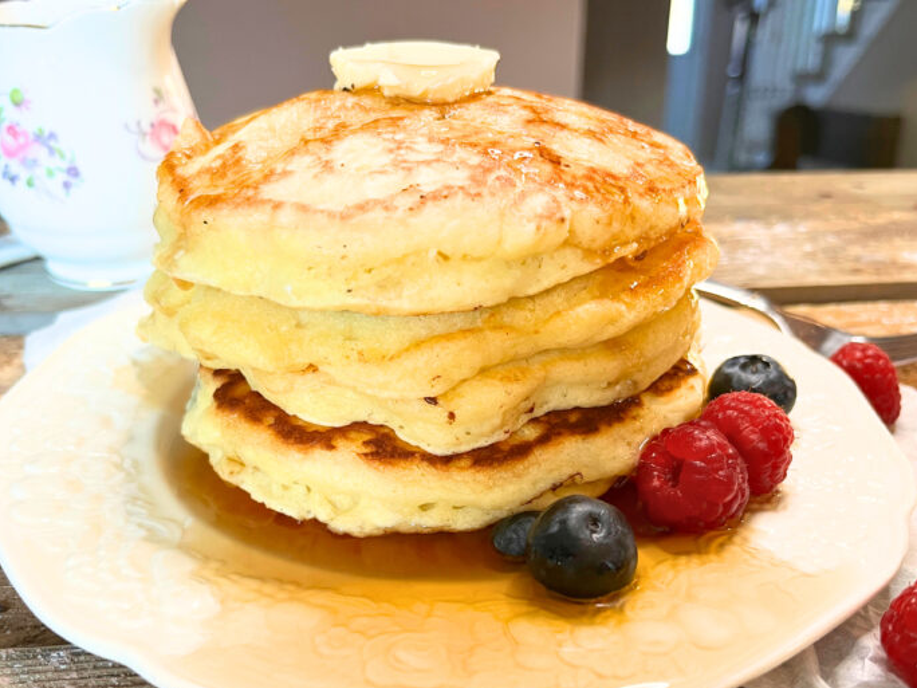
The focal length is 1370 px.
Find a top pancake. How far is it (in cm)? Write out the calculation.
Pixel: (417, 201)
Edge pixels: (156, 217), (703, 185)
Size in pixels = √((703 − 156)² + (217 − 185)²) = 548 px
Physical size ≈ 9.3 cm
Depth = focal length × physical size ÷ size in pixels = 1370 × 9.3 ÷ 548 = 23.3 cm
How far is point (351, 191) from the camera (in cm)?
22.8
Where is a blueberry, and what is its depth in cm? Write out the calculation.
Pixel: (582, 549)
Edge pixels: (528, 535), (637, 561)
Size in pixels = √((637 − 528)² + (561 − 535)²) = 112 px
Physical size ≈ 1.8 cm
Depth = focal length × physical size ÷ size in pixels = 1370 × 1.8 ÷ 112 = 22.0 cm
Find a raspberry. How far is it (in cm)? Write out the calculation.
Pixel: (692, 479)
Edge pixels: (642, 449), (742, 510)
Size in pixels = √((742 − 642)² + (510 − 449)²) = 117 px
Physical size ≈ 2.0 cm
Depth = focal length × physical size ÷ size in pixels = 1370 × 2.0 ÷ 117 = 23.4 cm
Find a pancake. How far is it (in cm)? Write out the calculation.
Pixel: (421, 337)
Edge pixels: (152, 341), (711, 268)
Size in pixels = √((711 − 152)² + (341 − 268)²) = 564 px
Physical size ≈ 9.8 cm
Depth = focal length × physical size ÷ size in pixels = 1370 × 9.8 ÷ 564 = 23.8 cm
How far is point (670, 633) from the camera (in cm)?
20.9
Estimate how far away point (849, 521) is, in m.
0.24
